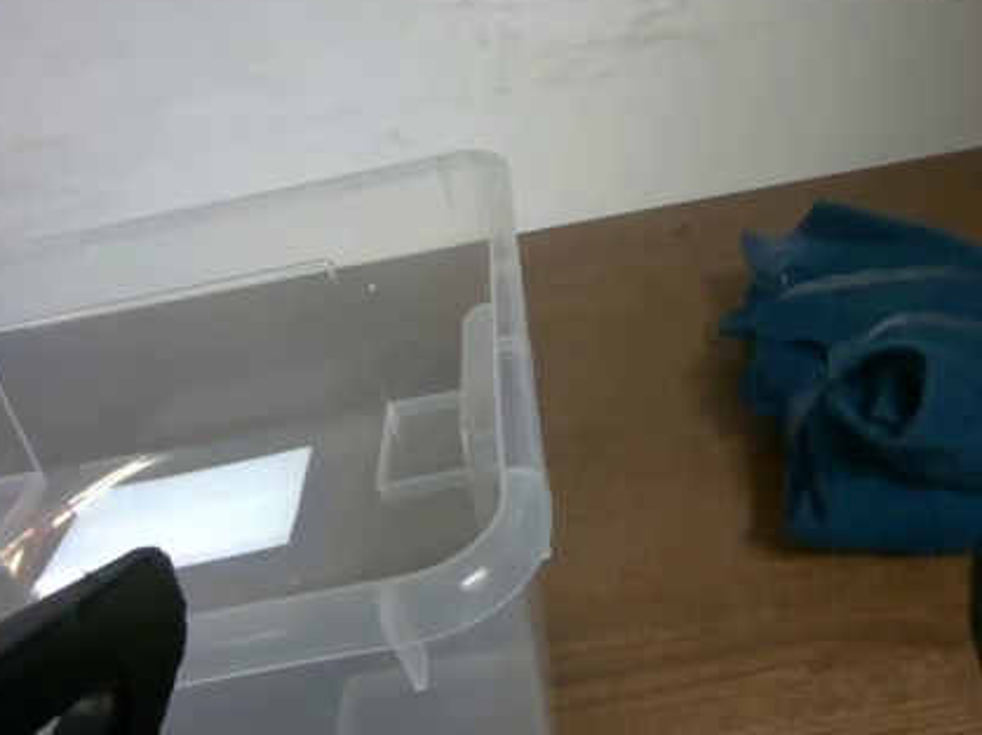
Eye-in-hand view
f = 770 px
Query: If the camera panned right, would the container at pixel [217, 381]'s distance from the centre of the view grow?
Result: yes
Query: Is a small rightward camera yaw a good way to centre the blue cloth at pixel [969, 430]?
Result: yes
